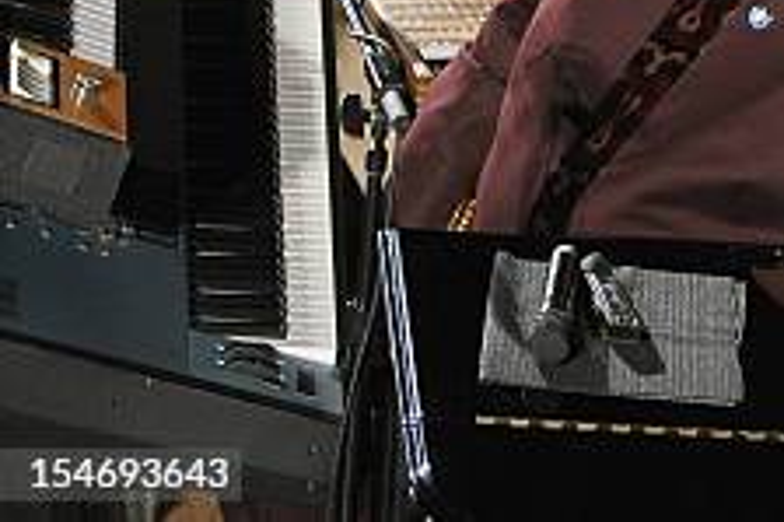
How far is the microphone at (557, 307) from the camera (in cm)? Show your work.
Opposite edges: (571, 244), (550, 370)
Real size across the view ≈ 10.2 cm
Apparent size = sqrt((571 - 550)^2 + (370 - 244)^2) = 128 px
Focal length ≈ 7280 px
Distance from the camera = focal length * real size / apparent size = 7280 * 10.2 / 128 = 580.1 cm
